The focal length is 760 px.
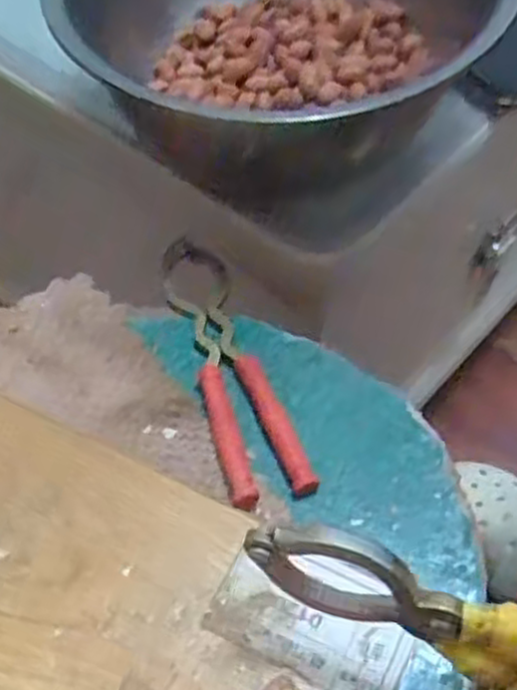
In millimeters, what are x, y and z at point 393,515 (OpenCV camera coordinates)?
(59, 76, 331)

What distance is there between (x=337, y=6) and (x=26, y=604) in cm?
37.6

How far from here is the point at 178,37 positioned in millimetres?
486

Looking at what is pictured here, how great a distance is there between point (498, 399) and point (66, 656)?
0.744 m

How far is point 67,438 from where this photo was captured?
1.120ft

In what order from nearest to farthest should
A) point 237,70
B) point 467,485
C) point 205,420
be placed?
point 205,420 → point 237,70 → point 467,485

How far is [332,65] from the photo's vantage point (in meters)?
0.447

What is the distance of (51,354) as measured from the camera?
0.388 m

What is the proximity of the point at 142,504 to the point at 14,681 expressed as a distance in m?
0.089

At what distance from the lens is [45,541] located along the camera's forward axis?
30.9 centimetres

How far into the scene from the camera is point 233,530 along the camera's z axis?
31.2 cm

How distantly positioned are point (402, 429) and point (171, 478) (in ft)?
0.361

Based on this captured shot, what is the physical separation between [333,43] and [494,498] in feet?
1.583

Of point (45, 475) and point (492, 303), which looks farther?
point (492, 303)

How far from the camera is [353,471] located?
34.2 centimetres

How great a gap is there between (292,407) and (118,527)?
0.103 m

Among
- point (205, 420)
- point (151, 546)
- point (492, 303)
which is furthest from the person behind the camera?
point (492, 303)

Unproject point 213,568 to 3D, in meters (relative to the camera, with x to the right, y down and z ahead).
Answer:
(-0.019, 0.093, 0.304)

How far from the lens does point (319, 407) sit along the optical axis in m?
0.366

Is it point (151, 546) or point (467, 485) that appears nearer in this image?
point (151, 546)

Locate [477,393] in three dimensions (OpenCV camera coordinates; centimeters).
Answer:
(25.9, 6.3, 92.5)

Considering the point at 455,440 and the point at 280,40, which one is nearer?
the point at 280,40

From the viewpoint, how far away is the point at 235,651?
28.4cm
